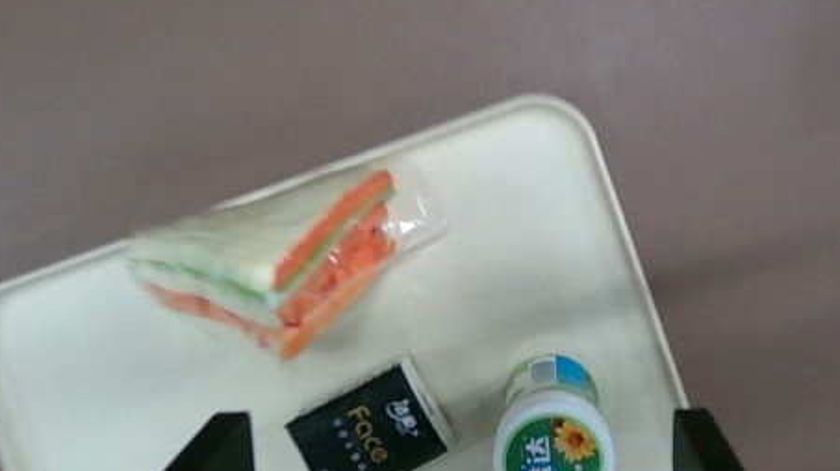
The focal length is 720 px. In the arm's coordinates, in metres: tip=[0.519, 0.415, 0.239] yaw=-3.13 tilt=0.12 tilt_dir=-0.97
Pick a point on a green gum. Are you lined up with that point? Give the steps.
Green gum: pixel (553, 449)
Where the gripper would land: (529, 254)
Gap right in the image: about 0.014 m
Gap up in the image: about -0.075 m
Image right, in the arm's axes = (cos(yaw), sin(yaw)) = (cos(-3.13), sin(-3.13)) = (-1.000, -0.012)
Image up, in the arm's axes = (-sin(yaw), cos(yaw)) = (0.012, -1.000)
Move = gap right * image right + gap up * image up = 0.014 * (-1.000, -0.012) + (-0.075) * (0.012, -1.000) = (-0.015, 0.075) m
Target = tip + move = (0.519, 0.415) + (-0.015, 0.075) = (0.504, 0.490) m
Distance to move = sqrt((-0.015)^2 + 0.075^2) = 0.076 m
Lined up (within 0.02 m)? 0.076 >= 0.02, so no
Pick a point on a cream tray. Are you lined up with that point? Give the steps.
Cream tray: pixel (82, 394)
Where the gripper would land: (529, 254)
Gap right in the image: about -0.261 m
Gap up in the image: about -0.079 m
Image right, in the arm's axes = (cos(yaw), sin(yaw)) = (cos(-3.13), sin(-3.13)) = (-1.000, -0.012)
Image up, in the arm's axes = (-sin(yaw), cos(yaw)) = (0.012, -1.000)
Move = gap right * image right + gap up * image up = -0.261 * (-1.000, -0.012) + (-0.079) * (0.012, -1.000) = (0.260, 0.082) m
Target = tip + move = (0.519, 0.415) + (0.260, 0.082) = (0.779, 0.497) m
Distance to move = sqrt(0.260^2 + 0.082^2) = 0.273 m
Lined up (within 0.02 m)? 0.273 >= 0.02, so no
